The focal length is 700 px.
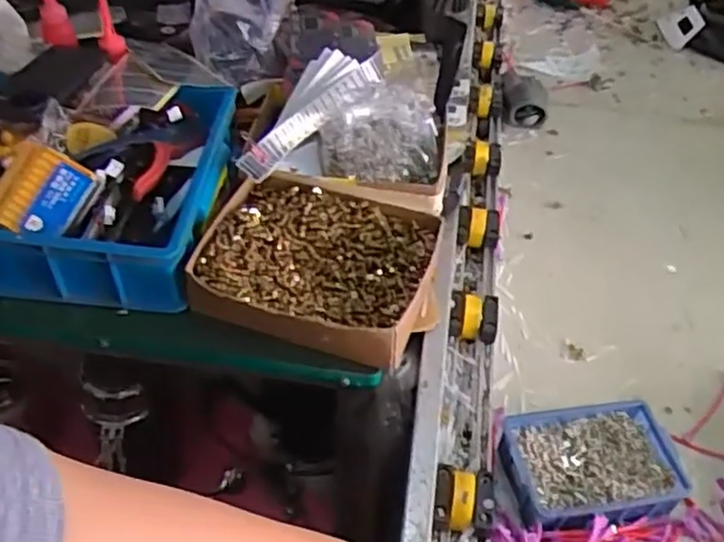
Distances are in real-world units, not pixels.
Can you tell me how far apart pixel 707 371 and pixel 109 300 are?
629 millimetres

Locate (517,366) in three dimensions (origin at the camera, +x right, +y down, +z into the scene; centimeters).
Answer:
(16.8, 10.3, 75.5)

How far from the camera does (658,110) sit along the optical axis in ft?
3.799

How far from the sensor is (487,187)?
946mm

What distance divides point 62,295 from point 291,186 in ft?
0.817

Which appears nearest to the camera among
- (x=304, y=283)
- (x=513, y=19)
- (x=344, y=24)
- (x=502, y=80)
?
(x=304, y=283)

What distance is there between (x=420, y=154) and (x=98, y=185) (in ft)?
1.127

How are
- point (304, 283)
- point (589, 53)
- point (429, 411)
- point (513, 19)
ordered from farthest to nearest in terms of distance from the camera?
point (513, 19) > point (589, 53) > point (304, 283) > point (429, 411)

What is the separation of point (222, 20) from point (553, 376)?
23.31 inches

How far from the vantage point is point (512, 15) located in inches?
55.61

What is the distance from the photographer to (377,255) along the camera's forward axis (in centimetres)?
70.1

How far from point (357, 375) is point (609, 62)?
89.4 cm

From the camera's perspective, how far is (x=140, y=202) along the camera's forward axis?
28.62 inches

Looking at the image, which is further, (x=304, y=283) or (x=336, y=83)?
(x=336, y=83)

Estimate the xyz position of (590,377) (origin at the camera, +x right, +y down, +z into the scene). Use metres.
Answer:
(0.245, 0.114, 0.749)

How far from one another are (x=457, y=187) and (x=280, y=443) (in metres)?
0.405

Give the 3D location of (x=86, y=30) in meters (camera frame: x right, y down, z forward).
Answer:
(-0.413, -0.361, 1.051)

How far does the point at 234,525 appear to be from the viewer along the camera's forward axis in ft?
1.126

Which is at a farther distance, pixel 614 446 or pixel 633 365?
pixel 633 365

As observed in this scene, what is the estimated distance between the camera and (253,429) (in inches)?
38.30

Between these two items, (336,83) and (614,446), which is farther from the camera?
(336,83)

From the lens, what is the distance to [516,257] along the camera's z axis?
874mm

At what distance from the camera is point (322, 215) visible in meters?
0.718
